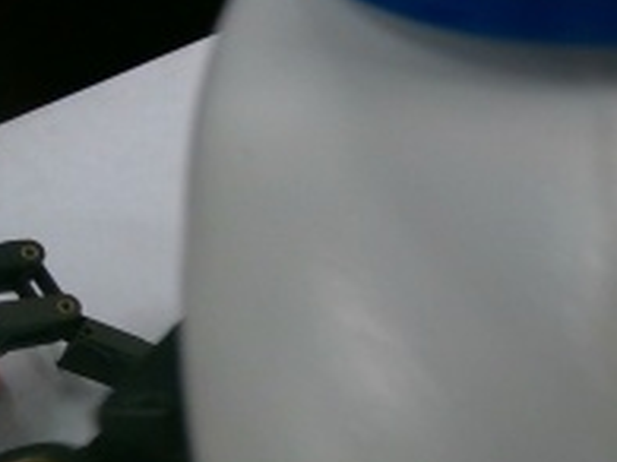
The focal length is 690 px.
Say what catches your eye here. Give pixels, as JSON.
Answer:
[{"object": "bottle", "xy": [602, 343]}]

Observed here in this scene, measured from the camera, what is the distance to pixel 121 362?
249 millimetres

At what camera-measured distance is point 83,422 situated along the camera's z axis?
27.0 centimetres

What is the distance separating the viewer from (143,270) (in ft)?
1.052

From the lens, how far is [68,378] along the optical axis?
0.940 feet

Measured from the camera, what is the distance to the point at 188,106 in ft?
1.315

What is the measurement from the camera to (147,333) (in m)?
0.295

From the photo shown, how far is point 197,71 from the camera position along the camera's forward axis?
423 mm

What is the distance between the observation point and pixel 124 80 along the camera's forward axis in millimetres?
429
